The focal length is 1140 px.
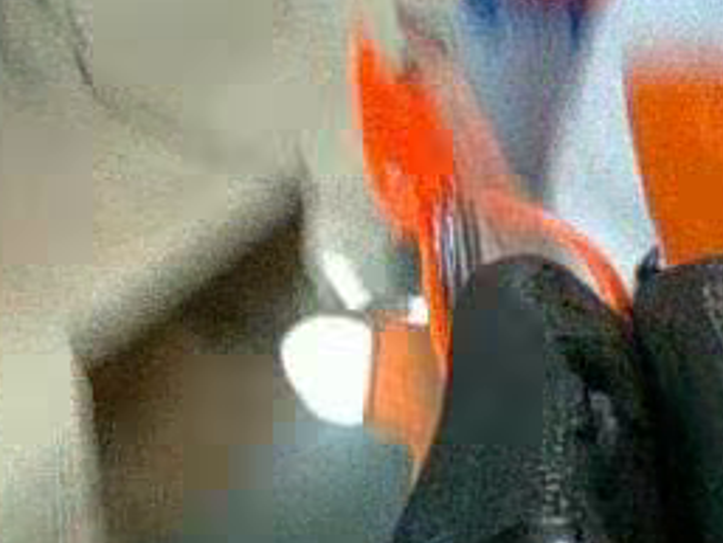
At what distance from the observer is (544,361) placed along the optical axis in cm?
7.1

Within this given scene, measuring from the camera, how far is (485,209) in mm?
124

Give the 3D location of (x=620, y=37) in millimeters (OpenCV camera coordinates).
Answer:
(54, -49, 229)

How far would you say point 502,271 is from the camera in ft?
0.28

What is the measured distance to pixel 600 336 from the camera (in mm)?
78

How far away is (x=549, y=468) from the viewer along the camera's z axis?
63mm

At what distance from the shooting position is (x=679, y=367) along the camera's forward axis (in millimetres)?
78

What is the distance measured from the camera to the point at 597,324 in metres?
0.08

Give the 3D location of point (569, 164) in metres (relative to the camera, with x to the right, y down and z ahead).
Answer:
(0.046, -0.024, 0.249)

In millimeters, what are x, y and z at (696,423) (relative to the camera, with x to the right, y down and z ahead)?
(22, 10, 72)

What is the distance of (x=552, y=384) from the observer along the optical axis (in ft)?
0.23

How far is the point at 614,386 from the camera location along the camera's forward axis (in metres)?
0.07
